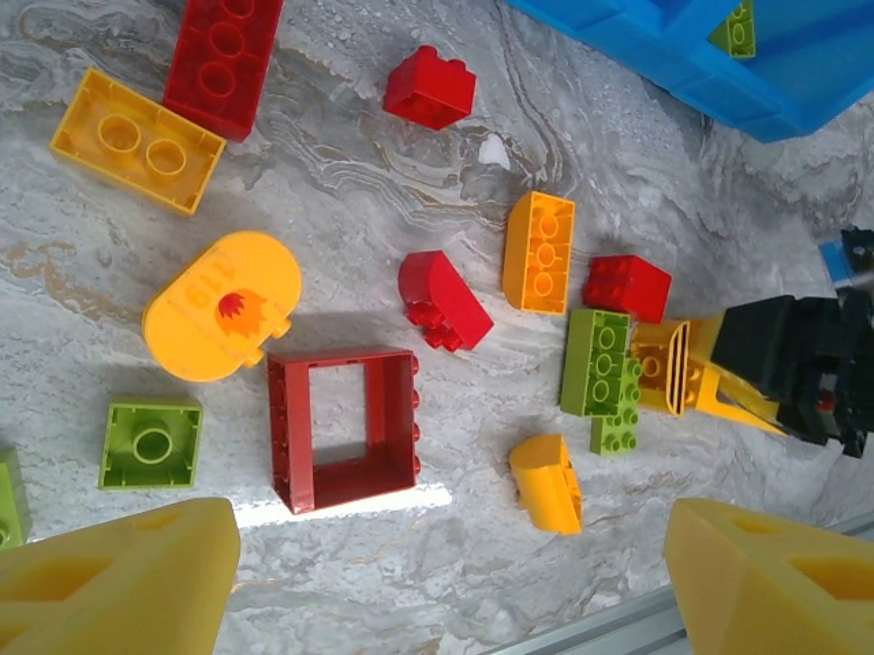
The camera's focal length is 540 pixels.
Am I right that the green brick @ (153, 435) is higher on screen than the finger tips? yes
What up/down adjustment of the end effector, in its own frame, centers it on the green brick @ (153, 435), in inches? down: 2.1 inches
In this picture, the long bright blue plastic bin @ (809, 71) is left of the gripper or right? right
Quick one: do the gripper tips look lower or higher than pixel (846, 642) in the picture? higher
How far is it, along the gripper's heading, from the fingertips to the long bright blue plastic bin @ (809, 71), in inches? 13.0 inches
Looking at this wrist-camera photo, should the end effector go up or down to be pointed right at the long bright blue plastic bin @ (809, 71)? up
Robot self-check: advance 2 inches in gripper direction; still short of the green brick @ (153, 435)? yes
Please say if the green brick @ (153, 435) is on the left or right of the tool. left
